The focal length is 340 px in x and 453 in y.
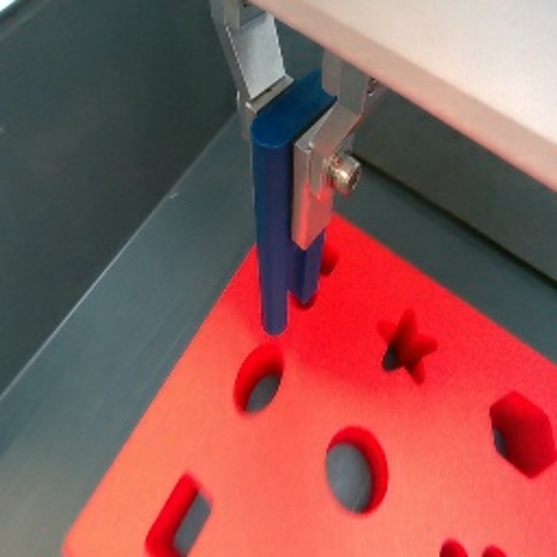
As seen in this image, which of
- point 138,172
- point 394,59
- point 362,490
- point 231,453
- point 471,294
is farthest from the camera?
point 138,172

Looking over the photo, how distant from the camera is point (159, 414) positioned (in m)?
0.210

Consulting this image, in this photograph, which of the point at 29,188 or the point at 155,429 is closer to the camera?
the point at 155,429

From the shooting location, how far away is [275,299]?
6.63 inches

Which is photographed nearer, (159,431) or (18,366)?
(159,431)

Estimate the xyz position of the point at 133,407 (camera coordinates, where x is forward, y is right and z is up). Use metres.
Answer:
(0.262, -0.108, -0.076)

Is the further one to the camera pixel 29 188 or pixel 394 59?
pixel 29 188

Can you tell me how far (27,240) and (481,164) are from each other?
362 mm

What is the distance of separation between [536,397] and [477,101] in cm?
19.3

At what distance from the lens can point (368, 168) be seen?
333 millimetres

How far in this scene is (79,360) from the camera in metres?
0.280

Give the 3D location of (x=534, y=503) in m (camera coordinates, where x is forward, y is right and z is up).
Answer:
(0.178, 0.138, -0.089)

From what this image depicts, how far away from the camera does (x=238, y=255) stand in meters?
0.307

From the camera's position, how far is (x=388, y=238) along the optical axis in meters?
0.302

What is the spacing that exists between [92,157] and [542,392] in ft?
1.106

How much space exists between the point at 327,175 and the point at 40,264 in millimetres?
255

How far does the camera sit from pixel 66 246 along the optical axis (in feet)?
0.914

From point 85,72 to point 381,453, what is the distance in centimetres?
28.3

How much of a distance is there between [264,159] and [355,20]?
1.90 inches

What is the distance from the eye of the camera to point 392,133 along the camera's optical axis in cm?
31.0

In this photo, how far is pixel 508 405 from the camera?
211 millimetres

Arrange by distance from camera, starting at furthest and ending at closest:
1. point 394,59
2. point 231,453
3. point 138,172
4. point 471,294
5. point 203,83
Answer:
point 203,83 > point 138,172 > point 471,294 > point 231,453 > point 394,59

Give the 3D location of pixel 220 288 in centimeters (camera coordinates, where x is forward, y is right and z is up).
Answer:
(29.6, -4.5, -0.7)
